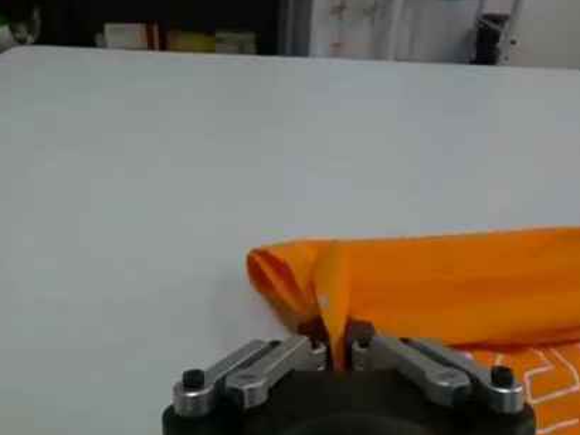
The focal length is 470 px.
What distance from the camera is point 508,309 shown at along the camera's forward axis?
25.3 centimetres

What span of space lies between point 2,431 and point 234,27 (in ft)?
5.761

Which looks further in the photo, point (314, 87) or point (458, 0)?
point (458, 0)

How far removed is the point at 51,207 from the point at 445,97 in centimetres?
42.2

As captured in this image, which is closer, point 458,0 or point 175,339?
point 175,339

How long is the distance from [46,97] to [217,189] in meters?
0.241

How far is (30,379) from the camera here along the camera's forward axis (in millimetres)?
201

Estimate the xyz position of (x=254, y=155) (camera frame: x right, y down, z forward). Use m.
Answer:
(-0.029, -0.051, 0.383)

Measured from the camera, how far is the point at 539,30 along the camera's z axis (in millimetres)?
1959

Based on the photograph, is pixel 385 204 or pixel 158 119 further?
pixel 158 119

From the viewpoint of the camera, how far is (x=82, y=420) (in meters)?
0.187

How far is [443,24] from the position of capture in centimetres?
185.7

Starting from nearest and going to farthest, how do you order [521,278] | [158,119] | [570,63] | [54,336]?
[54,336] → [521,278] → [158,119] → [570,63]

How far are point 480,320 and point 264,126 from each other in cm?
26.1

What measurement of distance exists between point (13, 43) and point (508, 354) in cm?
169.4

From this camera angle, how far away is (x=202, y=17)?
5.635 feet

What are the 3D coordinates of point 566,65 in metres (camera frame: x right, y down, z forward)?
(1.270, -0.696, 2.067)

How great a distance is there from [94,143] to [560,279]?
1.148ft

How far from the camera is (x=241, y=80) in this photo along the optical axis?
0.534m

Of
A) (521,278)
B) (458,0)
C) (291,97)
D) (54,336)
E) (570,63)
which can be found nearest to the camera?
(54,336)

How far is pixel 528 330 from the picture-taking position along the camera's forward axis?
24.7 cm

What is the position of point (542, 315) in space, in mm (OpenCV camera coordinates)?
(140, 54, 250)

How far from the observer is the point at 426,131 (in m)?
0.446
